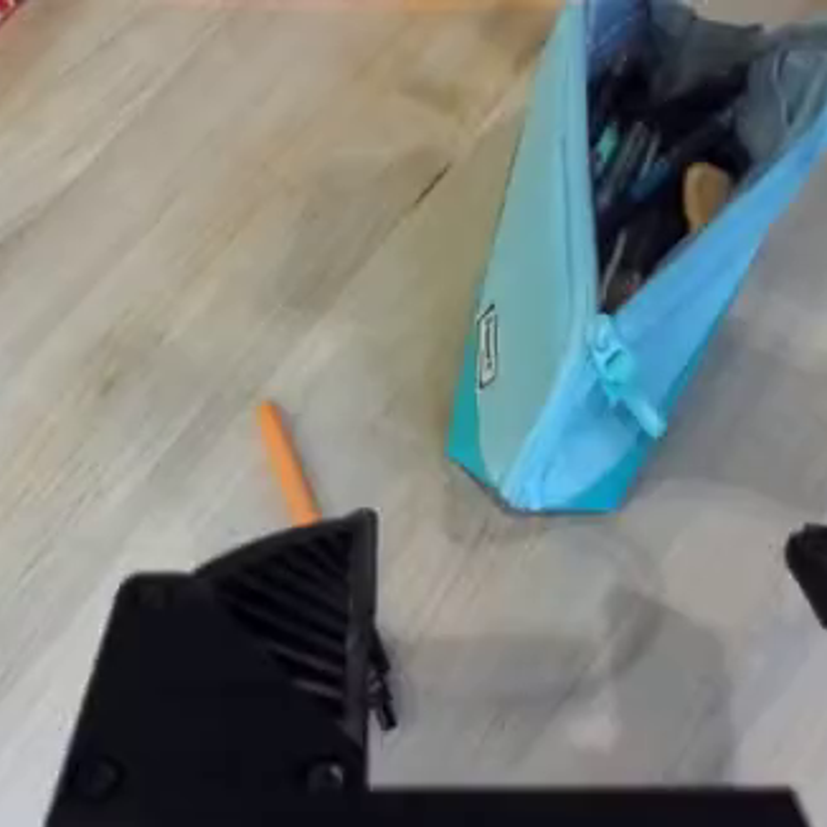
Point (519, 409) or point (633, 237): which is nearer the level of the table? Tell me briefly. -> Point (633, 237) is lower.
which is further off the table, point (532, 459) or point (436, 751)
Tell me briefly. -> Point (532, 459) is higher.
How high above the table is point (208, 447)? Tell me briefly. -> It's 0.0 centimetres up.
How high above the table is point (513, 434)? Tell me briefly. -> It's 5.6 centimetres up.
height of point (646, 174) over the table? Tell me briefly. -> It's 2.9 centimetres up.
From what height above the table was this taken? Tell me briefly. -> The camera is at 38.7 centimetres.
